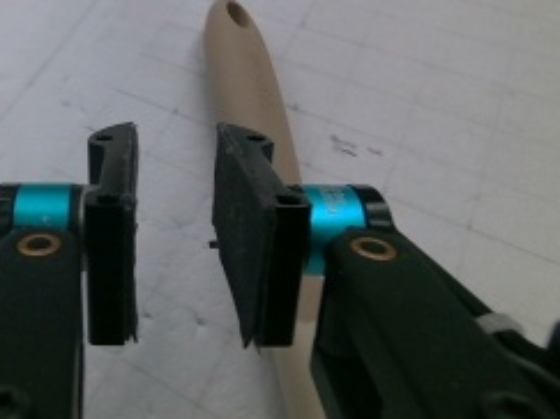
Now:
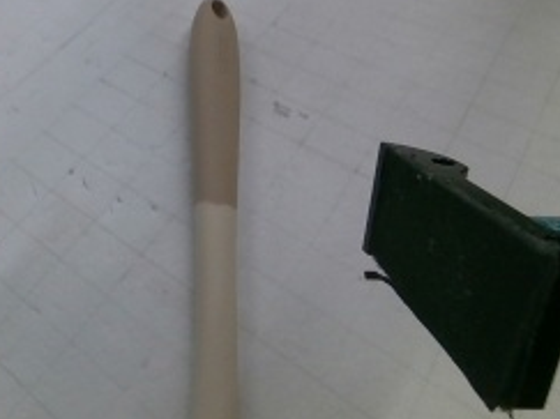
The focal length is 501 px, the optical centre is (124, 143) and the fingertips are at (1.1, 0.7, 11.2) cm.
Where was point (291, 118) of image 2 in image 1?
[360, 157]
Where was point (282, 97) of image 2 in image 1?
[340, 128]
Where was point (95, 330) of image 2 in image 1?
out of view
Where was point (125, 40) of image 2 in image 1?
[112, 66]
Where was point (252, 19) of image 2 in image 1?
[274, 21]
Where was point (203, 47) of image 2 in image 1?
[227, 68]
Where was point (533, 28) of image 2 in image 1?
out of view
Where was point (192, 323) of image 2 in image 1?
out of view
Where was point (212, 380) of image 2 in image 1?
out of view
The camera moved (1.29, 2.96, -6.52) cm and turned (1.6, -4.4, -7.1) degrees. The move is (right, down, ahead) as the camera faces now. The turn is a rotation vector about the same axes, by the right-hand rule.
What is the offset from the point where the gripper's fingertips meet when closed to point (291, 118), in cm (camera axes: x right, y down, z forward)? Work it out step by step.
Match in image 1: (360, 157)
Lens distortion: small
Without the rotation = (360, 157) rotated by (-1.6, 4.4, 7.1) degrees = (405, 205)
Disparity in x = 405 − 291 = 114 px
Pixels from centre = 405 − 124 = 281 px
Depth = (focal length × move right − pixels from centre × move ahead) ÷ disparity = (501 × 1.29 − 281 × (-6.52)) ÷ 114 = (646.29 − (-1832.12)) ÷ 114 = 2478.41 ÷ 114 = 21.7 cm
Right of the camera = (x − centre x) × depth ÷ focal length = (291 − 124) × 21.7 ÷ 501 = 7.2 cm
Down from the camera = (y − centre y) × depth ÷ focal length = (118 − 143) × 21.7 ÷ 501 = -1.1 cm
Offset = (right, down, depth) − fingertips = (7.2, -1.1, 21.7) − (1.1, 0.7, 11.2) = (6.1, -1.8, 10.5) cm
Would closing now pinch that exact spot? no
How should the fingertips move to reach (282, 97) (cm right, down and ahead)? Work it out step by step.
Match in image 1: (340, 128)
Lens distortion: small
Without the rotation = (340, 128) rotated by (-1.6, 4.4, 7.1) degrees = (387, 172)
Disparity in x = 387 − 282 = 105 px
Pixels from centre = 387 − 124 = 263 px
Depth = (focal length × move right − pixels from centre × move ahead) ÷ disparity = (501 × 1.29 − 263 × (-6.52)) ÷ 105 = (646.29 − (-1714.76)) ÷ 105 = 2361.05 ÷ 105 = 22.5 cm
Right of the camera = (x − centre x) × depth ÷ focal length = (282 − 124) × 22.5 ÷ 501 = 7.1 cm
Down from the camera = (y − centre y) × depth ÷ focal length = (97 − 143) × 22.5 ÷ 501 = -2.1 cm
Offset = (right, down, depth) − fingertips = (7.1, -2.1, 22.5) − (1.1, 0.7, 11.2) = (6.0, -2.8, 11.3) cm
Would closing now pinch that exact spot? no
